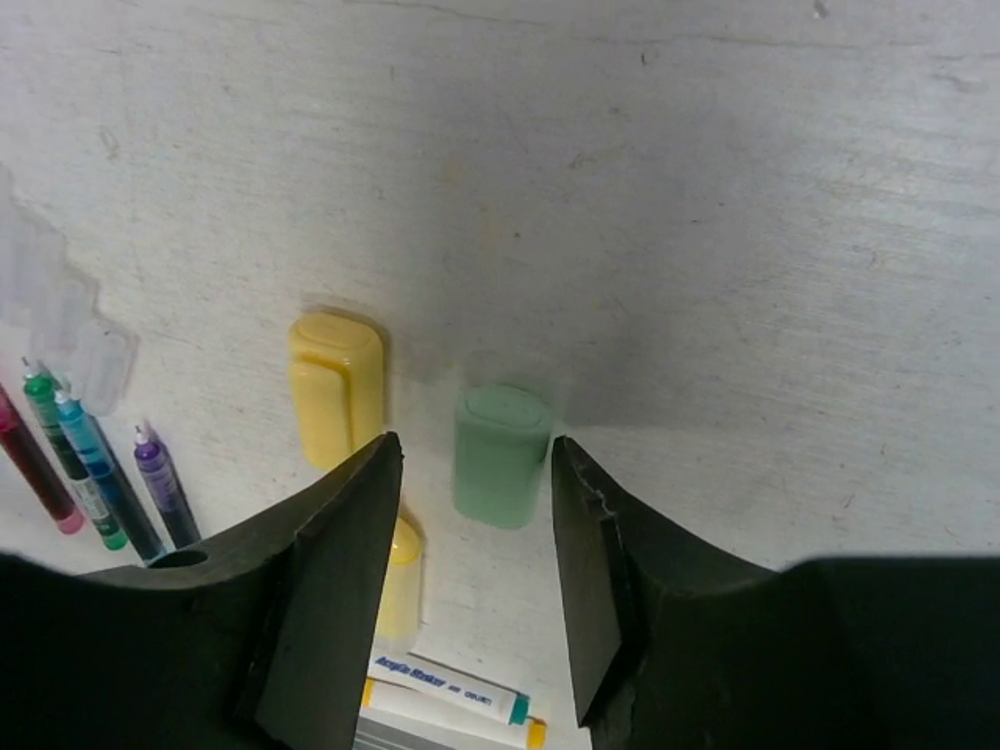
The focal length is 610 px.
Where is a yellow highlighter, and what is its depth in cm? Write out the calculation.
Position in the image: (338, 358)
Opposite edges: (291, 392), (383, 392)
Size in the image = 383 - 291 = 92 px
Real size ≈ 2.3 cm
Distance = focal length * real size / size in the image = 610 * 2.3 / 92 = 15.2 cm
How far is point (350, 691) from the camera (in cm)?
10.5
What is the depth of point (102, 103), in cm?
13.4
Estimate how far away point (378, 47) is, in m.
0.109
